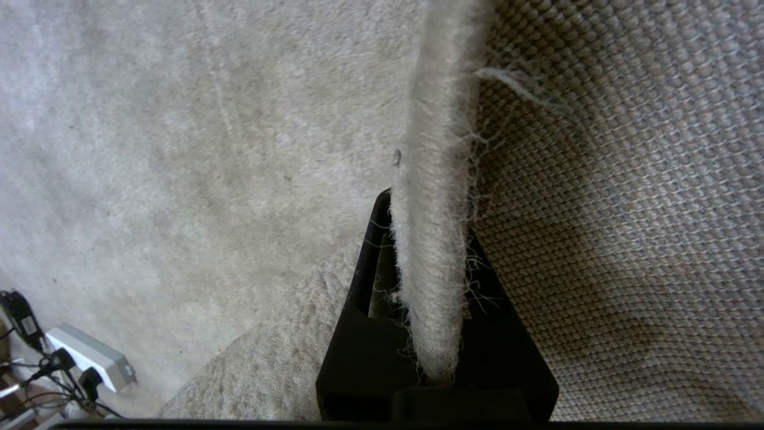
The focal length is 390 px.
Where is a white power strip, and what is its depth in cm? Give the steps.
Location: (91, 353)
Endpoints: (81, 369), (100, 342)
Size in the image = √((100 - 81)² + (369 - 342)²) = 33 px
Real size ≈ 5.9 cm
Depth = focal length × real size / size in the image = 390 × 5.9 / 33 = 69.7 cm
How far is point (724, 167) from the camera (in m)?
0.13
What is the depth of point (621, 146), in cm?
14.1
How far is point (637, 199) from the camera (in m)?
0.14
